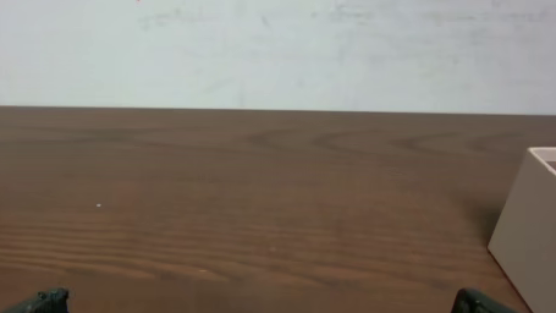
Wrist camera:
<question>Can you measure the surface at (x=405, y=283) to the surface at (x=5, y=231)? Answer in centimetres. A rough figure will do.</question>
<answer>36 centimetres</answer>
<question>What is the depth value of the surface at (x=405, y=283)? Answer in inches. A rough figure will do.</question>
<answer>13 inches</answer>
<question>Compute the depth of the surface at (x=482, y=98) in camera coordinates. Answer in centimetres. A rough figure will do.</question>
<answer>60 centimetres</answer>
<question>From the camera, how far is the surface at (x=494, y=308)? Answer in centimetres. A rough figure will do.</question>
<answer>8 centimetres</answer>
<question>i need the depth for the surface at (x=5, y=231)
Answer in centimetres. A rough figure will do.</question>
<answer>36 centimetres</answer>
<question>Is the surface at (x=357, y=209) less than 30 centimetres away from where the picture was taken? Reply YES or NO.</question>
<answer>NO</answer>
